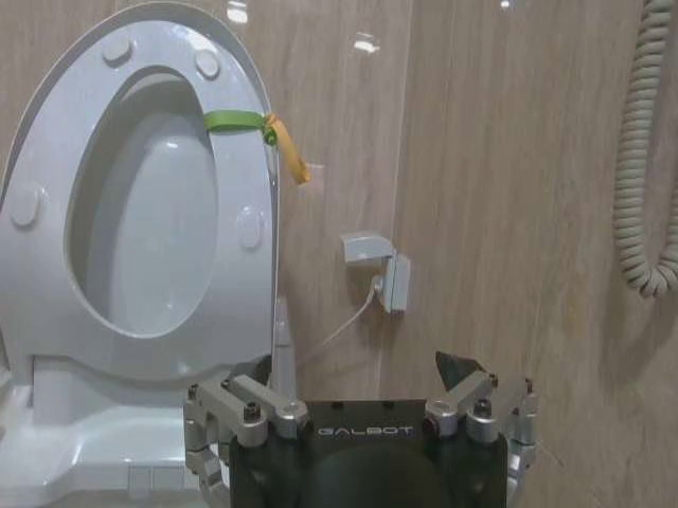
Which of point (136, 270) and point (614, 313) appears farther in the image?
point (136, 270)

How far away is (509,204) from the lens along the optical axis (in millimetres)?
467

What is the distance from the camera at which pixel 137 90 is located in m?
0.506

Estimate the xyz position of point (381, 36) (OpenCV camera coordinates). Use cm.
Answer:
(10.2, -42.1, 86.0)

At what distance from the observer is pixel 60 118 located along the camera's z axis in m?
0.470

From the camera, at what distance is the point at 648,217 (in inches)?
10.62

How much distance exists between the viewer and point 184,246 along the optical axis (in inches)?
22.04

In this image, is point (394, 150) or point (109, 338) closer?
point (109, 338)

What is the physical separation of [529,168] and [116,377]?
0.619m

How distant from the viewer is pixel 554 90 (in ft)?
1.323

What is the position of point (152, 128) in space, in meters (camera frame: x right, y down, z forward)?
(-0.304, -0.157, 0.545)

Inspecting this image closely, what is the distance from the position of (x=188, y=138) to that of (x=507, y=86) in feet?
1.637

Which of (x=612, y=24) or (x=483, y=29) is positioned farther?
(x=483, y=29)

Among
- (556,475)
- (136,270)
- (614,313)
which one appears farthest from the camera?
(136,270)

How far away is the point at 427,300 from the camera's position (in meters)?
0.694

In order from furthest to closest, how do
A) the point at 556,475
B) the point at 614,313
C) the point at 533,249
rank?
the point at 533,249 → the point at 556,475 → the point at 614,313

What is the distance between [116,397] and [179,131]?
32.7 cm

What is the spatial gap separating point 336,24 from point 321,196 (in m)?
0.316

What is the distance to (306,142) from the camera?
0.855 meters

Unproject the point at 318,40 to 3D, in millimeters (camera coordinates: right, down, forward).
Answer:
(-57, -400, 835)

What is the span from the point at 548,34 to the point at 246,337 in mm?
501

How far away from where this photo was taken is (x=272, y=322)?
0.500 metres

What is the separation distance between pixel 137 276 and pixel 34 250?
0.420 feet
